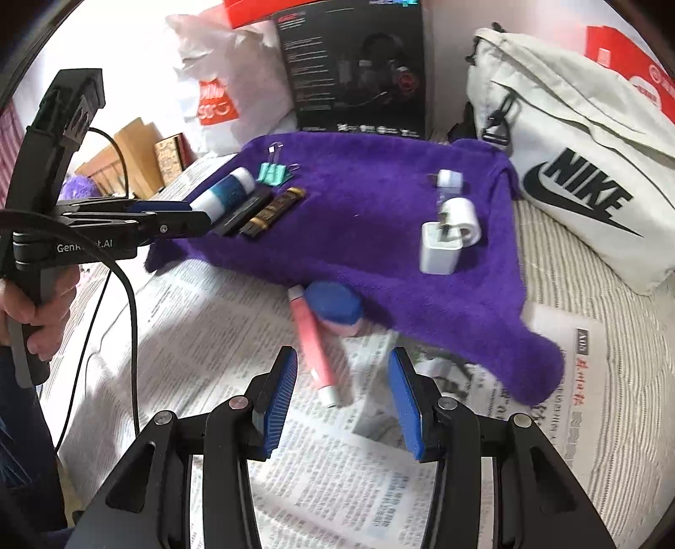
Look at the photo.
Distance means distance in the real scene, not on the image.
Straight-line distance, pixel (x=182, y=165) to pixel (x=552, y=281): 90.2 cm.
Out of pixel (x=182, y=165) and pixel (x=283, y=445), closest to the camera is pixel (x=283, y=445).
Pixel (x=446, y=99) and pixel (x=530, y=283) differ in depth, and the closer of them is pixel (x=530, y=283).
In terms of distance to the camera, between pixel (x=552, y=281) and pixel (x=396, y=161) the larger belongs to pixel (x=396, y=161).
